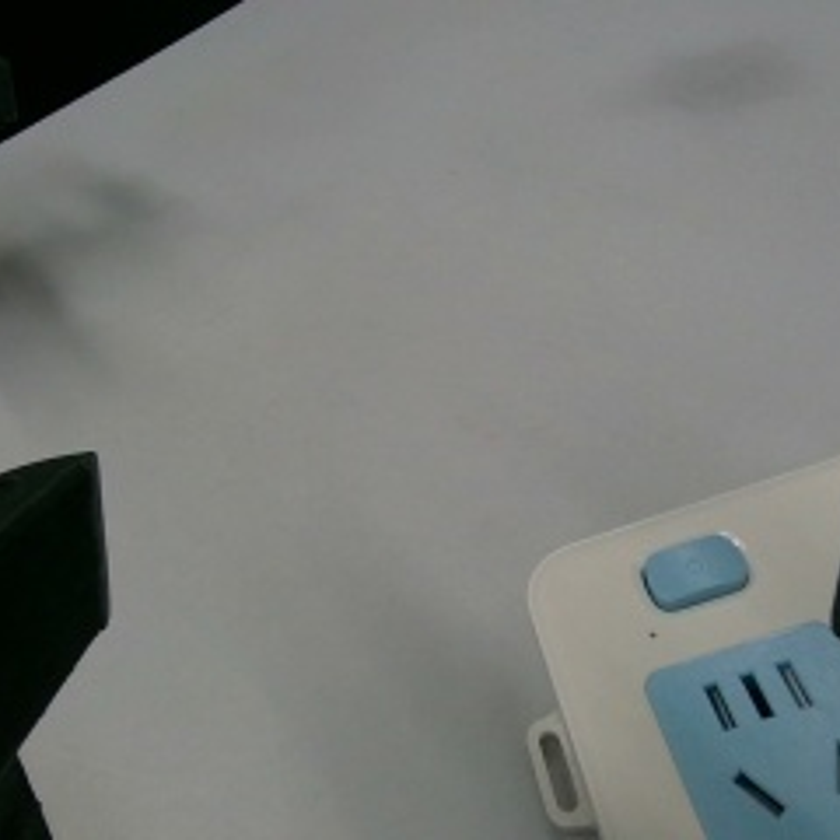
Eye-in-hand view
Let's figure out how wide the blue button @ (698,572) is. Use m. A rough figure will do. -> 0.01
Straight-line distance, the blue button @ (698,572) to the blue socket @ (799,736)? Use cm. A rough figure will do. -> 3
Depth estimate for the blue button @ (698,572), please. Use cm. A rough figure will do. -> 14
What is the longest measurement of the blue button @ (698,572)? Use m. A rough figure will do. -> 0.02
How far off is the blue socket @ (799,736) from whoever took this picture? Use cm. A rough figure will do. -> 12
